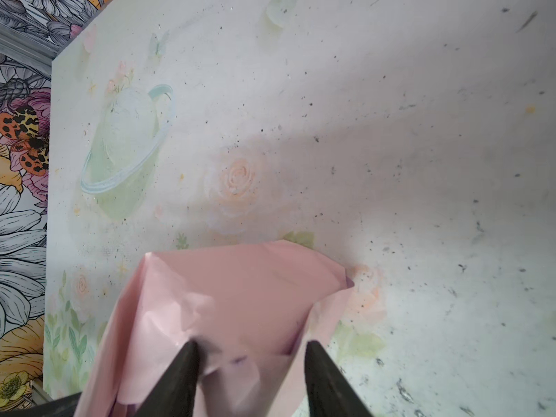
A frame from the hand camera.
Q1. Work out how far point 378,87 is from point 381,58. Answer in m.
A1. 0.021

Q2. What's the distance to point 378,87 from the camera position in m?
A2. 0.196

Q3. Need depth of point 35,402 from the camera. Answer in m.
A3. 0.456

Q4. Is point 381,58 farther from the camera than point 291,45, or is it the other way around?
A4. point 291,45

Q5. How much is the distance from point 35,402 to point 291,45 in m?
A5. 0.837

Q6. Can you tell if point 363,231 is closer to the camera than point 120,56?
A6. yes

